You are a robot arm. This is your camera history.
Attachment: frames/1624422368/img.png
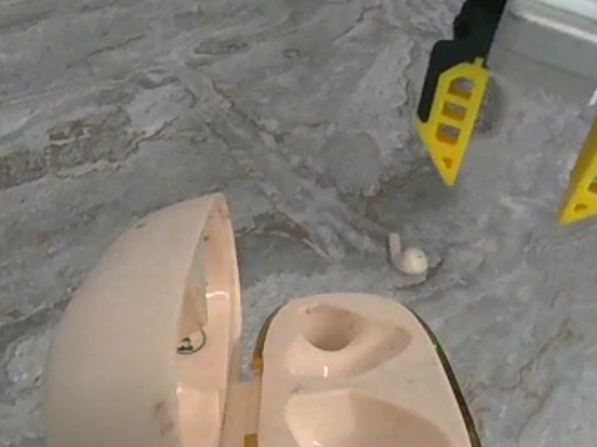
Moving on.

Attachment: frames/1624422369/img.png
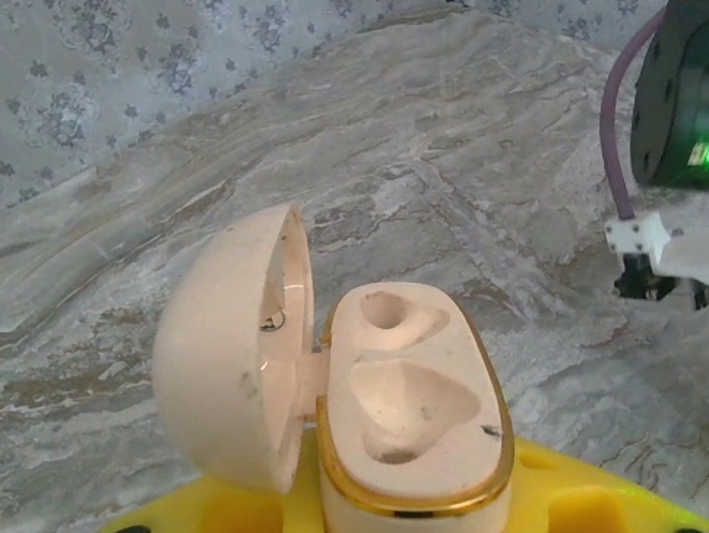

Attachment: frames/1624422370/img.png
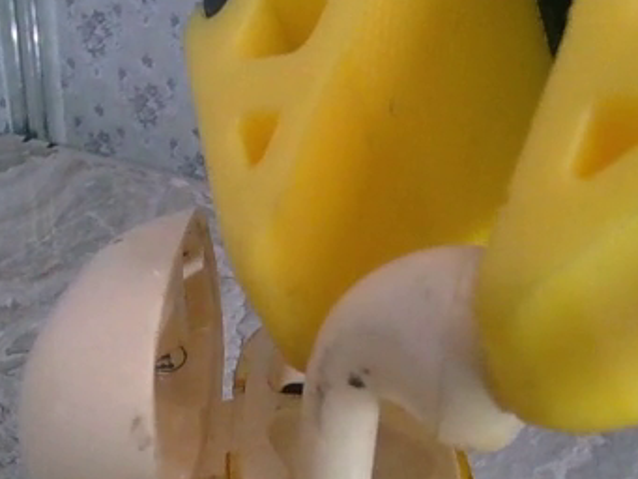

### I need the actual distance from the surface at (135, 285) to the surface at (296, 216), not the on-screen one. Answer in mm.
around 15mm

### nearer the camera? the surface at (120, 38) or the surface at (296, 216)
the surface at (296, 216)

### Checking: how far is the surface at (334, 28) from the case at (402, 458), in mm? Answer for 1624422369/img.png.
around 671mm

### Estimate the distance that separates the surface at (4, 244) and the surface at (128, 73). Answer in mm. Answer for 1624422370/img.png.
around 259mm

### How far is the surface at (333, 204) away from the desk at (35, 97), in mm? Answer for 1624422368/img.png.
around 188mm

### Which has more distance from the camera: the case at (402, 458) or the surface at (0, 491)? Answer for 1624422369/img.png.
the surface at (0, 491)

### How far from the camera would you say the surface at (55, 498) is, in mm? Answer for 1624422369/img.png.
around 303mm

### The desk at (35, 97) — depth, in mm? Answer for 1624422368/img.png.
around 433mm

